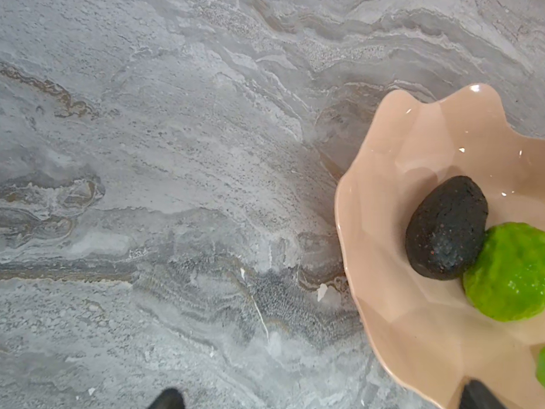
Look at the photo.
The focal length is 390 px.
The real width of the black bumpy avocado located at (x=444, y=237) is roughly 2.1 in.
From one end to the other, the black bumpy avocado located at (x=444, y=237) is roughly 3.3 in.
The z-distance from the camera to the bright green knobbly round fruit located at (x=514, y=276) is 11.2 in.
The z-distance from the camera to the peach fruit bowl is 11.8 in.
